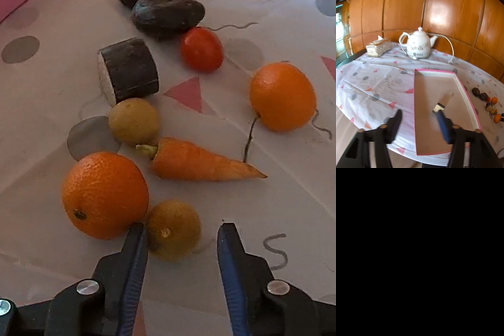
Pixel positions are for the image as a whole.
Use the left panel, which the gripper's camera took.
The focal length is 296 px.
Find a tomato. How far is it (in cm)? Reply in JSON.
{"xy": [200, 49], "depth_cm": 17.6}
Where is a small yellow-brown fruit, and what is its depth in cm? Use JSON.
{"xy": [174, 233], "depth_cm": 12.2}
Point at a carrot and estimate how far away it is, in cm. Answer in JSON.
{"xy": [203, 161], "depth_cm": 14.9}
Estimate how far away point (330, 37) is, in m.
0.224
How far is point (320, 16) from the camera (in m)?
0.234
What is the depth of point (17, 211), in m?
0.139
